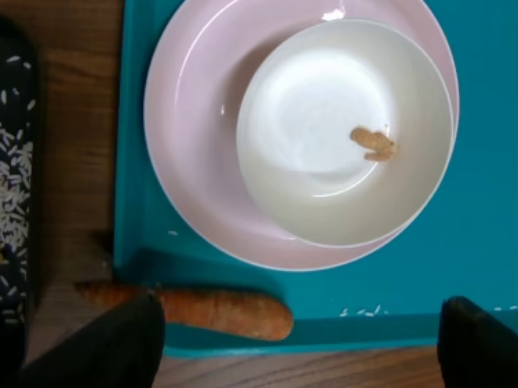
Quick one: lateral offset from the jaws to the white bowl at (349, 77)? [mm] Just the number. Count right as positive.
+28
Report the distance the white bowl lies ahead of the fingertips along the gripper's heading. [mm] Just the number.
193
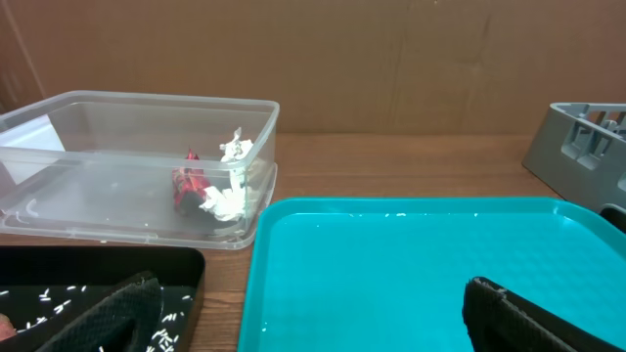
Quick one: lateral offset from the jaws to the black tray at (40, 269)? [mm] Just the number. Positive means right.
-245
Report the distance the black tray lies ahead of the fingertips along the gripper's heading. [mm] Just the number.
146
